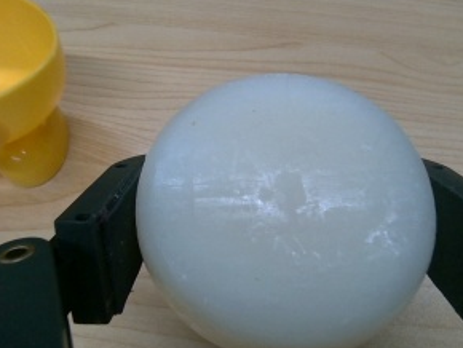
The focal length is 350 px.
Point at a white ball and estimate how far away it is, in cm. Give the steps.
Location: (286, 216)
Endpoints: (138, 214), (435, 214)
Apparent span = 435 - 138 = 297 px
True span ≈ 6.2 cm
Distance from the camera = focal length · true span / apparent span = 350 · 6.2 / 297 = 7.3 cm
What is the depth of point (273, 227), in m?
0.066
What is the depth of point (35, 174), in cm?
15.1
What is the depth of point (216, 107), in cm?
7.8
